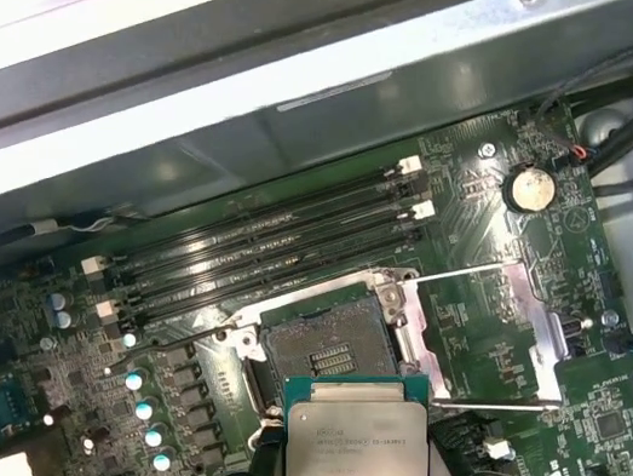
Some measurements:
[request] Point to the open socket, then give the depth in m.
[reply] (326,350), 0.228 m
